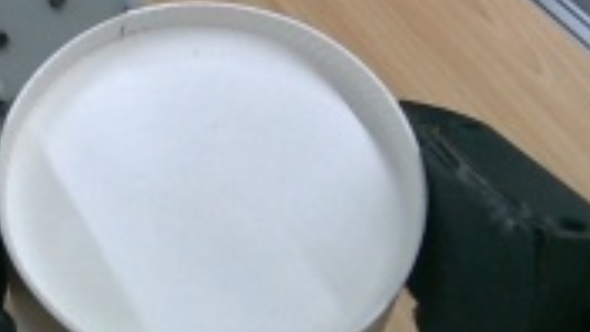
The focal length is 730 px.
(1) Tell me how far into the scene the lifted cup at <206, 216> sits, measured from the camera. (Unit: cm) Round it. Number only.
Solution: 9
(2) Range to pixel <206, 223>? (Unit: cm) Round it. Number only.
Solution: 9
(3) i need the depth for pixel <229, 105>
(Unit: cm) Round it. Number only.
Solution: 9
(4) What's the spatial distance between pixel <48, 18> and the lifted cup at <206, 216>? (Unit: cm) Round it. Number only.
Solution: 12
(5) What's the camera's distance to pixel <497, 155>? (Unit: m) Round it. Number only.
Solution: 0.09
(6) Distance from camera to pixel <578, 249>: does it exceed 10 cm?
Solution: nope
